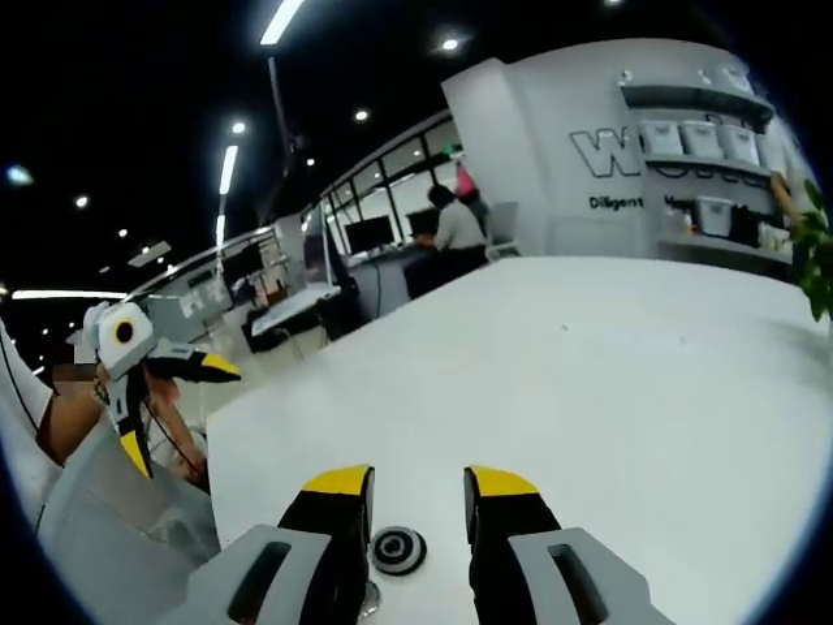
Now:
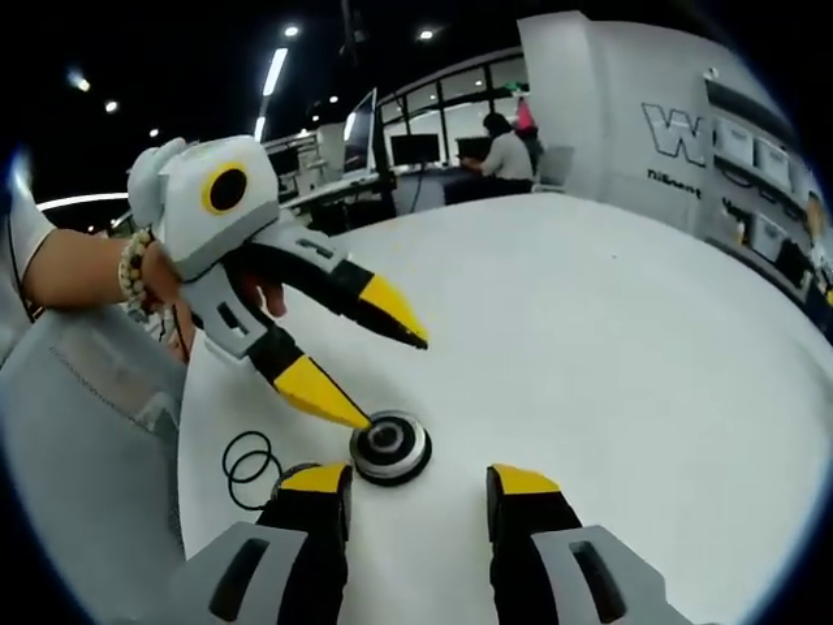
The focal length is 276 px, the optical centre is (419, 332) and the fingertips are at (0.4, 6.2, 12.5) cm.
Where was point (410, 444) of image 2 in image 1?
[410, 547]
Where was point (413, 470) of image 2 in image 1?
[415, 563]
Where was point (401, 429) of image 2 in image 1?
[402, 539]
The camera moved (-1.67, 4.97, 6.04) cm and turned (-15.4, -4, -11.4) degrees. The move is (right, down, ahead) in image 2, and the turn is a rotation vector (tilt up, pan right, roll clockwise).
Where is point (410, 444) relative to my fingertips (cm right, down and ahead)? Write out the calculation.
Match in image 1: (410, 547)
Lens distortion: too large to triangulate
Depth by eye ≈ 13.3 cm
Right of the camera ≈ -0.5 cm
Down from the camera ≈ 5.7 cm
From the fingertips = (right, down, depth) - fingertips = (-0.5, 5.7, 13.3) - (0.4, 6.2, 12.5) = (-0.9, -0.5, 0.8) cm
Between the fingers? maybe
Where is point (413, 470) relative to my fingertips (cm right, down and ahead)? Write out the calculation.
Match in image 1: (415, 563)
Lens distortion: too large to triangulate
Depth by eye ≈ 12.8 cm
Right of the camera ≈ -0.3 cm
Down from the camera ≈ 7.0 cm
From the fingertips = (right, down, depth) - fingertips = (-0.3, 7.0, 12.8) - (0.4, 6.2, 12.5) = (-0.7, 0.8, 0.3) cm
Between the fingers? yes
